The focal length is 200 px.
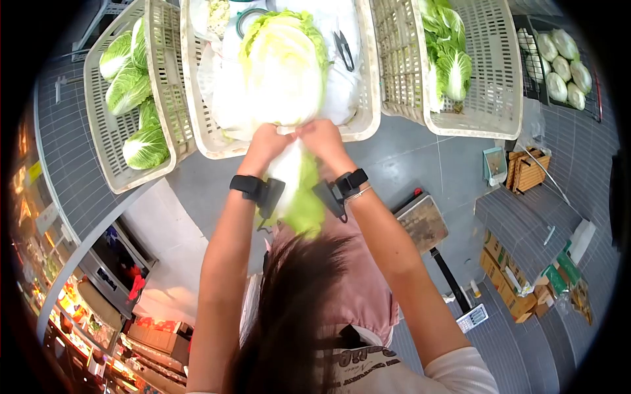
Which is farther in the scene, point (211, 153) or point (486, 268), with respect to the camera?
point (486, 268)

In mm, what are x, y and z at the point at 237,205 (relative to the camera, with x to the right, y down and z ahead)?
(-114, 7, 278)

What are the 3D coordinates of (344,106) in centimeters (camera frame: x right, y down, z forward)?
(6.5, -21.5, 42.4)

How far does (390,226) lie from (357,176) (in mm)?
93

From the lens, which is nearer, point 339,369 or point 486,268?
point 339,369

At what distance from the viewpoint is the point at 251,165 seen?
299mm

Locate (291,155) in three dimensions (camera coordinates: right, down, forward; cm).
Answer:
(-4.9, -8.8, 38.5)

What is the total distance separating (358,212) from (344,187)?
45 mm

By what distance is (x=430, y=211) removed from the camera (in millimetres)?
1210

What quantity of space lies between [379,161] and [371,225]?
3.296ft

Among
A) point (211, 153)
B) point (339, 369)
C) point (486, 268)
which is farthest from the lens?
point (486, 268)

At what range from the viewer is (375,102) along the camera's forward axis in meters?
0.373

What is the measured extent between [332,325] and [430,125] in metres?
0.487

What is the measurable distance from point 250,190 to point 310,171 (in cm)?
13.6

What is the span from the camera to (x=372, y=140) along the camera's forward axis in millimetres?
1153

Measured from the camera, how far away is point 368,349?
0.750ft

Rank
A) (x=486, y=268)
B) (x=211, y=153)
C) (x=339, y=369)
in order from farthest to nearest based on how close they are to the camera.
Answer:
(x=486, y=268)
(x=211, y=153)
(x=339, y=369)

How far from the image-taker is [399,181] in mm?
1266

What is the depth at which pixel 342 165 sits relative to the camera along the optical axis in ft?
1.028

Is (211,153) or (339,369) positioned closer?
(339,369)

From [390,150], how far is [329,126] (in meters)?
0.959

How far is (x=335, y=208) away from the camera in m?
0.354

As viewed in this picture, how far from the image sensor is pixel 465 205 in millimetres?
1396
